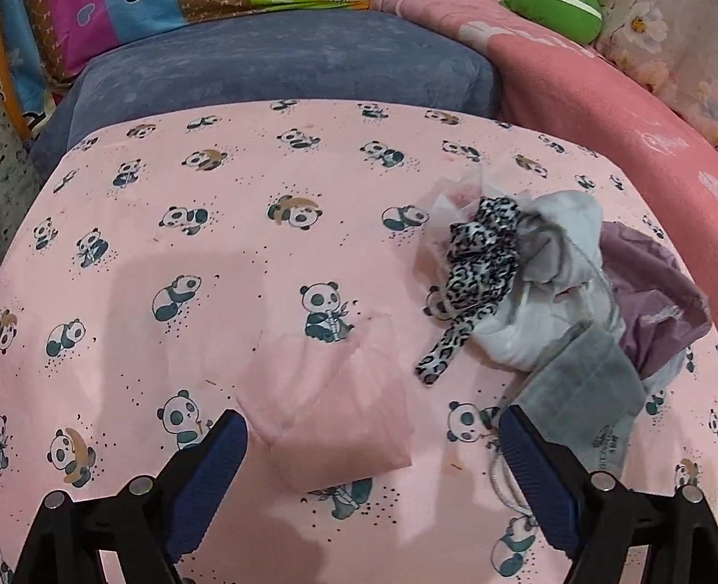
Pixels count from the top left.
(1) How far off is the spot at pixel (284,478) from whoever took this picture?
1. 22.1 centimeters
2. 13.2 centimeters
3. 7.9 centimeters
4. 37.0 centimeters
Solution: 2. 13.2 centimeters
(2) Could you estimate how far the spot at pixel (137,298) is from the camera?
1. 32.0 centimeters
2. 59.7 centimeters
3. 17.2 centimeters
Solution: 3. 17.2 centimeters
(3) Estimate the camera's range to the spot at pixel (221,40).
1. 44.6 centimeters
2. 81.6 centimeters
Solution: 1. 44.6 centimeters
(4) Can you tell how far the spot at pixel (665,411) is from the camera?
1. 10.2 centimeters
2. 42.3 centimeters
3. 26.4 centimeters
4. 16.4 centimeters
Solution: 4. 16.4 centimeters
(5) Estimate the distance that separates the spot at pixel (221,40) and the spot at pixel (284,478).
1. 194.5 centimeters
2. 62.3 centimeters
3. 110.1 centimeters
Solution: 2. 62.3 centimeters
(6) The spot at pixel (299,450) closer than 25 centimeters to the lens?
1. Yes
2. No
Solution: 1. Yes
